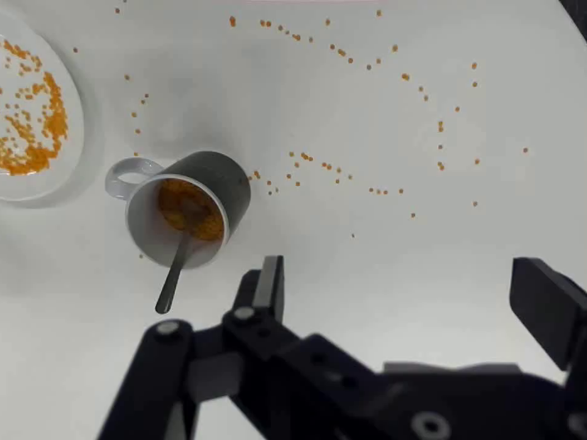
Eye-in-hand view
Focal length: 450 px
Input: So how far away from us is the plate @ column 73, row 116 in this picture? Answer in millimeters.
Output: 447mm
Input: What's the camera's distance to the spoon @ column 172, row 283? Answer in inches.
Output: 14.4in
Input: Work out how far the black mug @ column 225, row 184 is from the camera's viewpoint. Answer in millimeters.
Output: 394mm
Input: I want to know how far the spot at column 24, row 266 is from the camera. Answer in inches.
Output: 20.7in
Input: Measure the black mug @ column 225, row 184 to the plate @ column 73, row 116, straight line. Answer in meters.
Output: 0.176m
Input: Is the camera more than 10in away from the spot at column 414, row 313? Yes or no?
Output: yes
